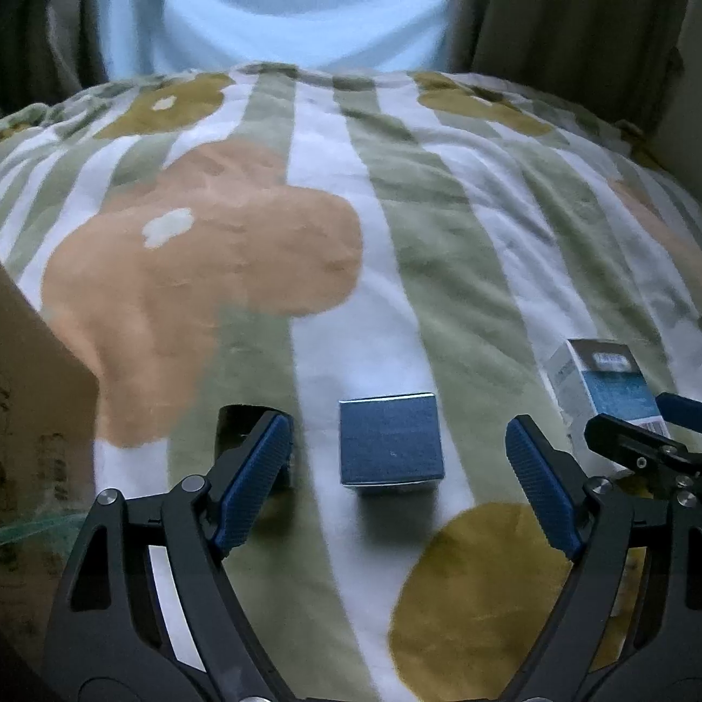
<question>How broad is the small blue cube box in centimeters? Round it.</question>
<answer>Approximately 4 cm.</answer>
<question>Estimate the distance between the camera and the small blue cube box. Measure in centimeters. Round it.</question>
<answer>Approximately 12 cm.</answer>
